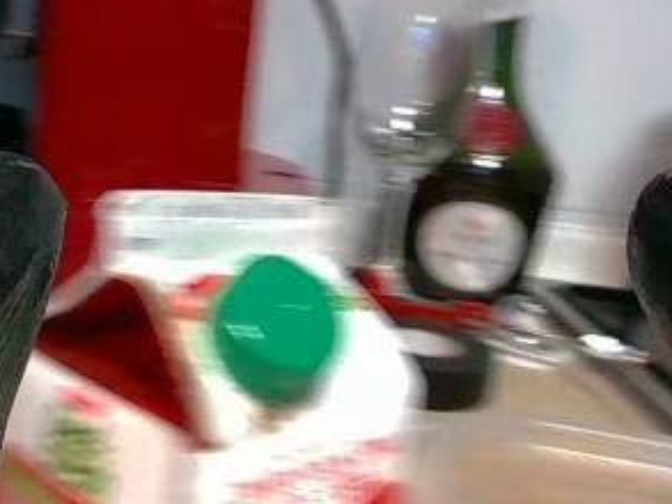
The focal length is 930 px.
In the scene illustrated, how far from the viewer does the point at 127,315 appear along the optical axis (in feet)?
0.60

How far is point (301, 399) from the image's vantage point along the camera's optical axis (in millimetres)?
184

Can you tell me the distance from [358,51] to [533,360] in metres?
0.19

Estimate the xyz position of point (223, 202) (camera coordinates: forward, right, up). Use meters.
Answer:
(0.198, -0.025, 0.011)

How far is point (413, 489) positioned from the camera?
0.20 m

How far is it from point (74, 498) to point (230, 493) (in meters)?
0.03

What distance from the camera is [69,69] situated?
0.41m

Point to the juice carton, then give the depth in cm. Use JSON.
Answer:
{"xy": [200, 473], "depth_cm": 16.7}

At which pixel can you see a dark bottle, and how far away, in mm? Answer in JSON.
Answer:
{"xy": [482, 163], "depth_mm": 538}

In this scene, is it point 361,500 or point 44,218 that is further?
point 361,500

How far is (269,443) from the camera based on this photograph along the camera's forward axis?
179mm

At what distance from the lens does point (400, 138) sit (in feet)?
1.74

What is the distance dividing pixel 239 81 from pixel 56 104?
0.09 metres

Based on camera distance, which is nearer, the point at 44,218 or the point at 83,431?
the point at 44,218

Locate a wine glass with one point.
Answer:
(395, 79)

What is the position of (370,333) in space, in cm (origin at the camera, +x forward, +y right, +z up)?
(20.2, 0.7, -1.7)

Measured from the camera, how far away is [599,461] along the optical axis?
23.1cm

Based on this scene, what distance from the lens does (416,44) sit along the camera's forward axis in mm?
519

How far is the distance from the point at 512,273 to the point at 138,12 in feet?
0.89

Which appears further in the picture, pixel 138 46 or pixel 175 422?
pixel 138 46
